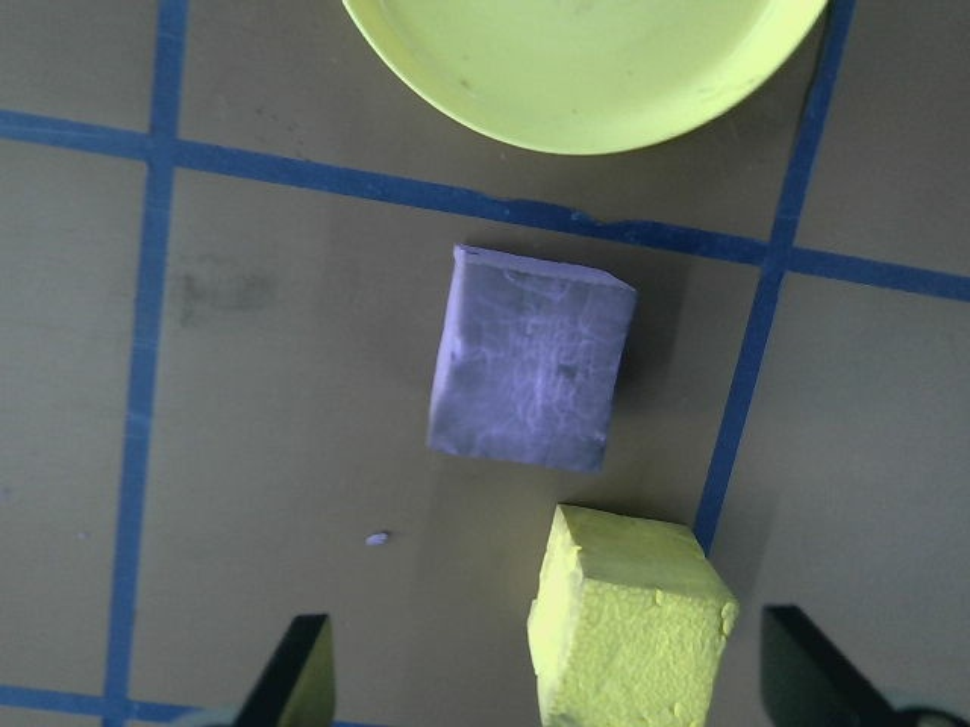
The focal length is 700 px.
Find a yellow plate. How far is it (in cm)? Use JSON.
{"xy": [584, 62], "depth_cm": 25.4}
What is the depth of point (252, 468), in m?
0.286
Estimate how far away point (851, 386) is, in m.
0.294
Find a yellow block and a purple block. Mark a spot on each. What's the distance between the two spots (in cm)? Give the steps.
Yellow block: pixel (629, 627), depth ≈ 23.7 cm
Purple block: pixel (531, 377), depth ≈ 21.9 cm
Gap across the image ≈ 9.2 cm
Depth gap = 23.7 - 21.9 = 1.8 cm
Total distance = sqrt(gap across the image^2 + depth gap^2) = sqrt(9.2^2 + 1.8^2) = 9.4 cm
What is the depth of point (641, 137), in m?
0.248
